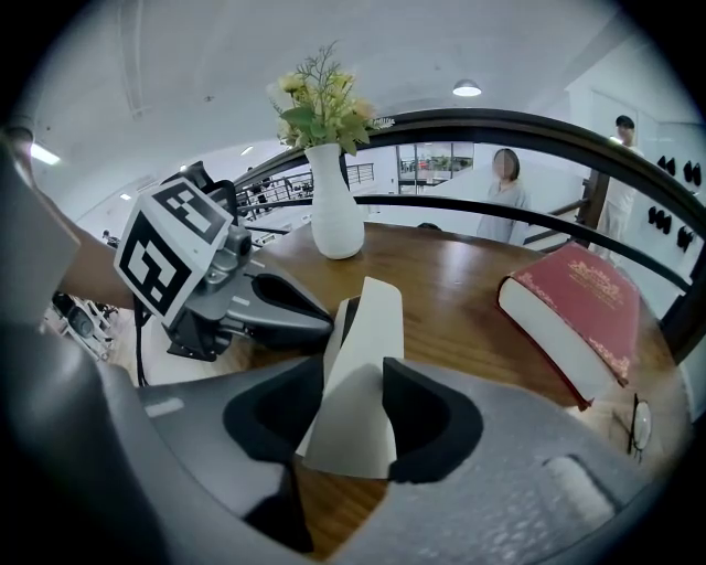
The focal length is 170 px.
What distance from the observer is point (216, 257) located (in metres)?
0.11

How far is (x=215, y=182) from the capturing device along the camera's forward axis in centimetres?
62.7

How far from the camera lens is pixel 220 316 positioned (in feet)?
0.32

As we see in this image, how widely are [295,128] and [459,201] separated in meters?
0.41

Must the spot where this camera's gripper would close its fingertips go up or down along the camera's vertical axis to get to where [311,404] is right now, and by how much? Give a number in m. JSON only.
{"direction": "down", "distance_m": 0.018}

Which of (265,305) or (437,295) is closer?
(265,305)

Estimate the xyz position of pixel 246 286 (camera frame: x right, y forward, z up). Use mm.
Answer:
(-93, 131, -8)

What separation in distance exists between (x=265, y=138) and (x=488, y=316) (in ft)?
18.81

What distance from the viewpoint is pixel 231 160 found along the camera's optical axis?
340.8 cm

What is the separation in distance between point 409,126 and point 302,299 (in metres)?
0.47

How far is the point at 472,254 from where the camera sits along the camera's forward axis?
10.71 inches

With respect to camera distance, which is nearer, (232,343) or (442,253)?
(232,343)

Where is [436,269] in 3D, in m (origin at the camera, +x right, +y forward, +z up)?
(0.137, 0.256, 0.013)

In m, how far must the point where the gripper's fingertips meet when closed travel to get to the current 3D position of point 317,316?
0.07

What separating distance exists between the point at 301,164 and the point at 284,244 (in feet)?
1.32

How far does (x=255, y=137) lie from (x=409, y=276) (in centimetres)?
553.0

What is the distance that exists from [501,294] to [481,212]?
30.5 cm

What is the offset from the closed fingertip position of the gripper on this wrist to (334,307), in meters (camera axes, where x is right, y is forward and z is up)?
(-0.018, 0.121, 0.012)

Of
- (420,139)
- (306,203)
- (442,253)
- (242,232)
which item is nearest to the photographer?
(242,232)

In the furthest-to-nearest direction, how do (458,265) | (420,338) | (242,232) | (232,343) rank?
(458,265)
(232,343)
(420,338)
(242,232)

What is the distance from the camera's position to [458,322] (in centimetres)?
17.2

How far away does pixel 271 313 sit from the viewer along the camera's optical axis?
0.423ft

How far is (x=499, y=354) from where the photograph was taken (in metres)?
0.13

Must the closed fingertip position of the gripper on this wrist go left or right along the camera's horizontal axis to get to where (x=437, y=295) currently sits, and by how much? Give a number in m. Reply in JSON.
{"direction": "right", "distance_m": 0.122}

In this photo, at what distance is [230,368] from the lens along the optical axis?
16.3 cm

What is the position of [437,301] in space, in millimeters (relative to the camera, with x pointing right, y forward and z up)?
(111, 203, -32)
